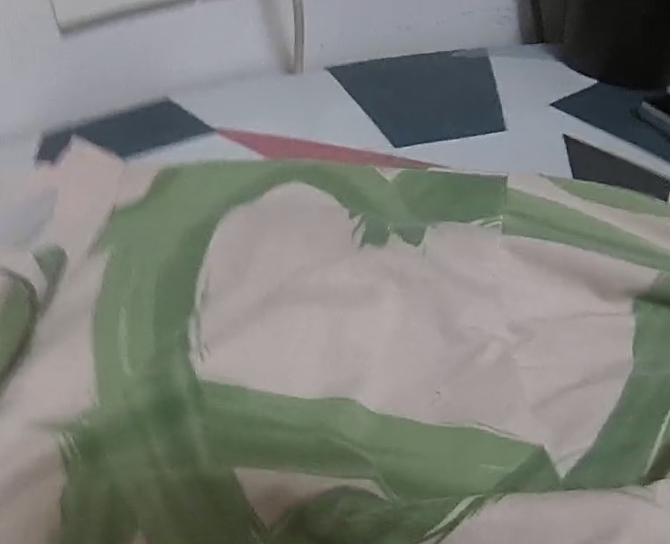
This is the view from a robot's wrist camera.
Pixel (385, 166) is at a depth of 31.6 cm.
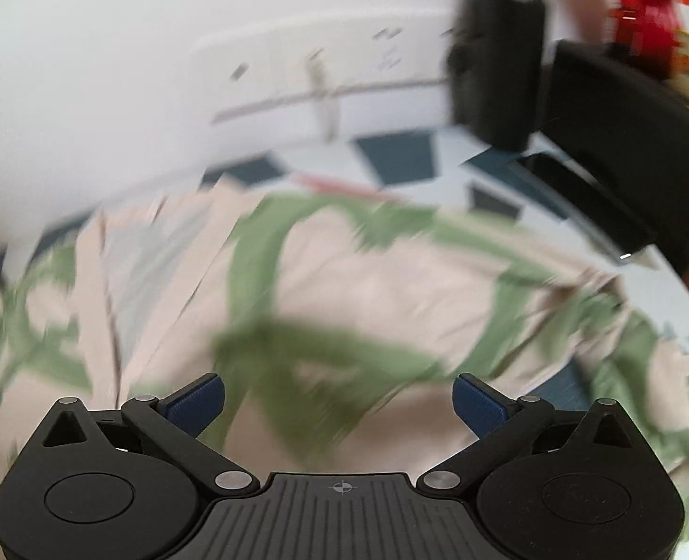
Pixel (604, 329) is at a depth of 18.4 cm.
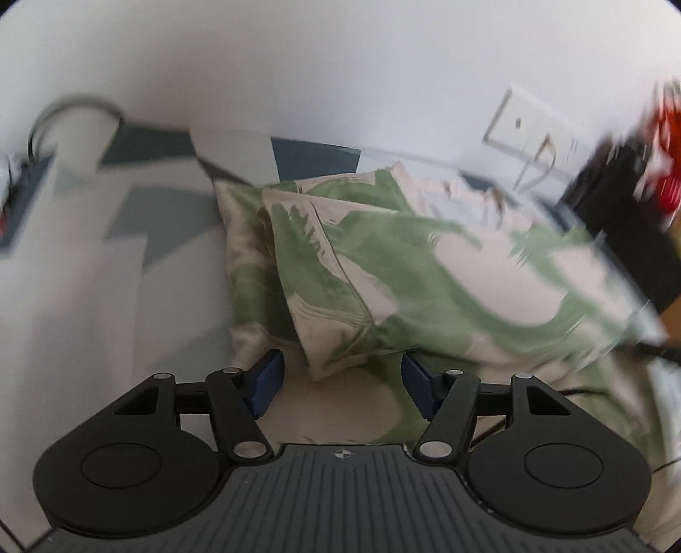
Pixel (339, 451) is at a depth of 6.0 cm.
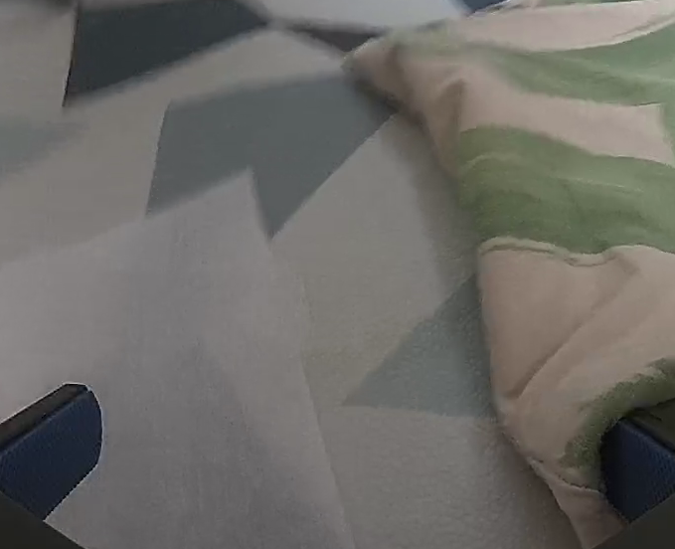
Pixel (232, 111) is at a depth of 28.9 cm.
